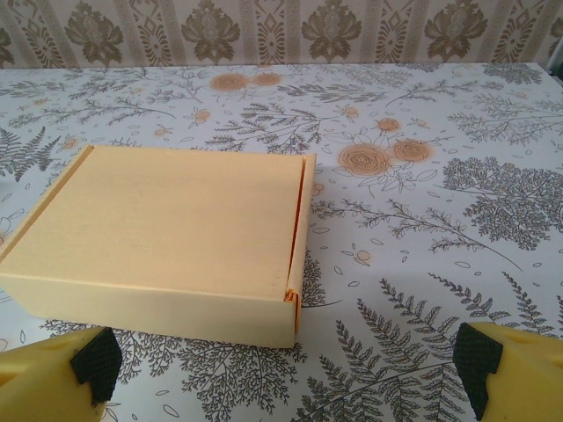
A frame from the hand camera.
<question>What's the distance from my viewpoint to pixel (300, 337)?</question>
<answer>It's about 178 mm away.</answer>
<question>Can you tell if pixel (497, 137) is closer to the camera than pixel (259, 321)? Write 1 for yes and 0 for no.</question>
<answer>0</answer>
<question>Find the distance between pixel (18, 175) and the camera.</question>
<answer>Depth: 272 mm.</answer>
<question>Give the depth of pixel (235, 301) relative to the camera.</question>
<answer>Somewhere near 150 mm.</answer>
<question>Which is closer: pixel (412, 149), pixel (282, 294)?</question>
<answer>Going with pixel (282, 294).</answer>
